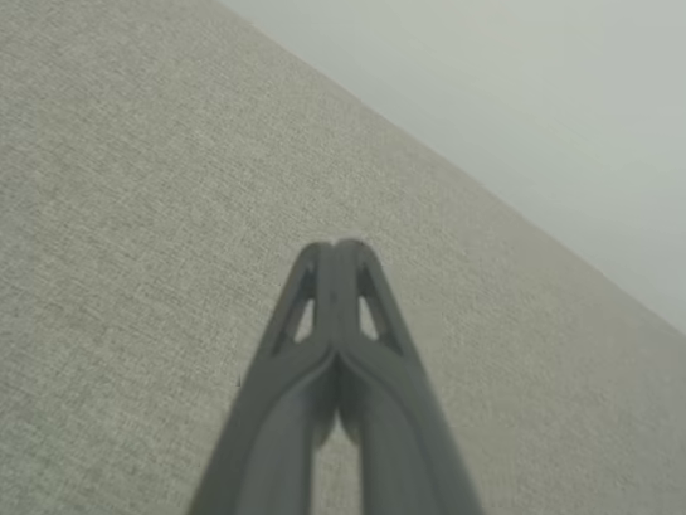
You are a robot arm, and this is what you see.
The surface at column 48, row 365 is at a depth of 19.1 cm.
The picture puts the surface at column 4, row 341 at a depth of 18.8 cm.
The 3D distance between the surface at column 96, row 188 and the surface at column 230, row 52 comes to 18.1 cm.
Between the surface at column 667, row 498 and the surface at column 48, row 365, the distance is 32.2 cm.
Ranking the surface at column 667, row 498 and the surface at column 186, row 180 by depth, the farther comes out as the surface at column 667, row 498.
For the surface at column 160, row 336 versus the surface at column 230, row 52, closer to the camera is the surface at column 160, row 336.
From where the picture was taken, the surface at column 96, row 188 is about 24.4 cm away.
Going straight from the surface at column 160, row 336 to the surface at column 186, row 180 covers 8.6 cm.
